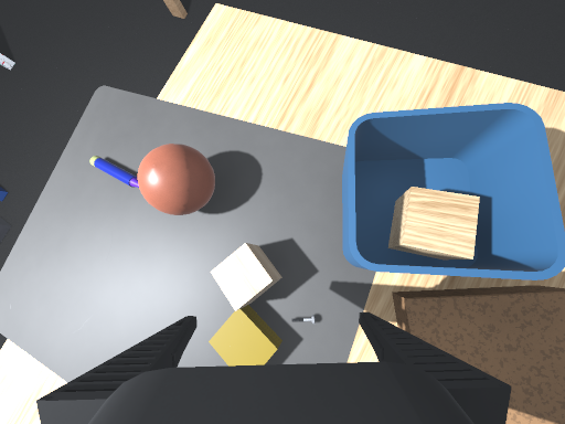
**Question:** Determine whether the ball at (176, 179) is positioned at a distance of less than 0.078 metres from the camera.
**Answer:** nope

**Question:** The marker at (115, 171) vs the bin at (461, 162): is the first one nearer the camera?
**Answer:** nope

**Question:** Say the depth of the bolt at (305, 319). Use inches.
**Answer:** 8.0 inches

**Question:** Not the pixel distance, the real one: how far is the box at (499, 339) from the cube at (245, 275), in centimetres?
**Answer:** 17.5 centimetres

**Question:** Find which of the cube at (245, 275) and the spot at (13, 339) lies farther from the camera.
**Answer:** the spot at (13, 339)

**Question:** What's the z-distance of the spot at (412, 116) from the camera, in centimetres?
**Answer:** 15.3 centimetres

